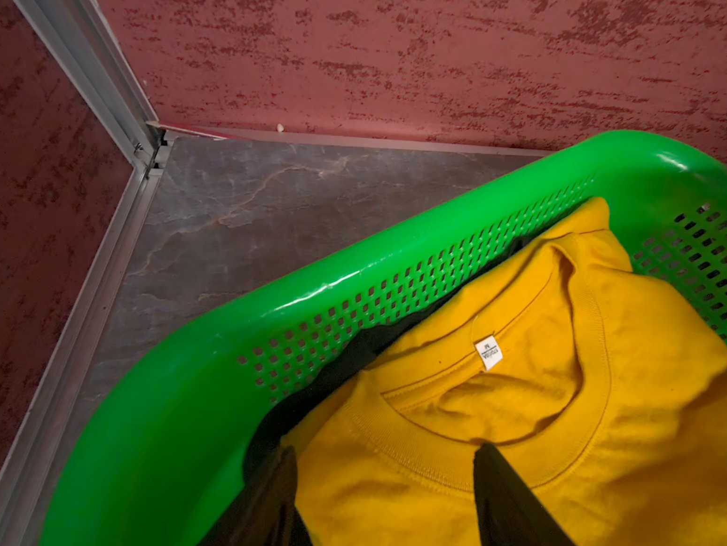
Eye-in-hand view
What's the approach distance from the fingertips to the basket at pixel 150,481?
10 millimetres
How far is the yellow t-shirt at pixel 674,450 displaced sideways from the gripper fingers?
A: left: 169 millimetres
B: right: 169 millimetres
B
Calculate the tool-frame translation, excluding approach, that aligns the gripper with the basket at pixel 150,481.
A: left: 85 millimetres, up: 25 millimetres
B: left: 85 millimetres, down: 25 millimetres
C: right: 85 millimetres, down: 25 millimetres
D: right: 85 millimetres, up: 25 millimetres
B
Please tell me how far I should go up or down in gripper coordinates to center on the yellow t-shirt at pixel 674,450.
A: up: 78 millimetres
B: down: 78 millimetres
B
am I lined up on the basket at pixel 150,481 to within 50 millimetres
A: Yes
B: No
B
